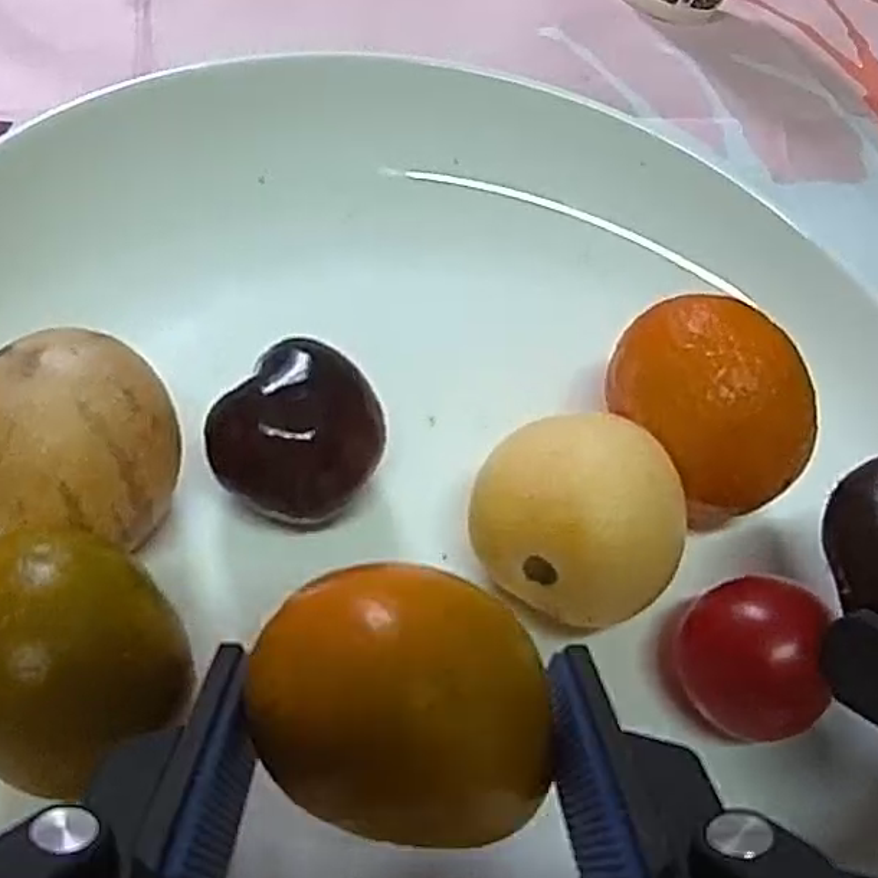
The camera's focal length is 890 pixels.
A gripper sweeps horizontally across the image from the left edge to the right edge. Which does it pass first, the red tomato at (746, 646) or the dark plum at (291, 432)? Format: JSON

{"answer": "the dark plum"}

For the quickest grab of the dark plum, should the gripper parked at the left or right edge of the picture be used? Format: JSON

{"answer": "left"}

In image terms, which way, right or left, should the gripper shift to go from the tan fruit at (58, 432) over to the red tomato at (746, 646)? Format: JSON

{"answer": "right"}

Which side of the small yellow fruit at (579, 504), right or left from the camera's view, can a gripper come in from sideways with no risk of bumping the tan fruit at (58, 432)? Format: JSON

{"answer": "right"}

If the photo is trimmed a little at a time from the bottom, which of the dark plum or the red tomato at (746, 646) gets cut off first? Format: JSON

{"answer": "the red tomato"}

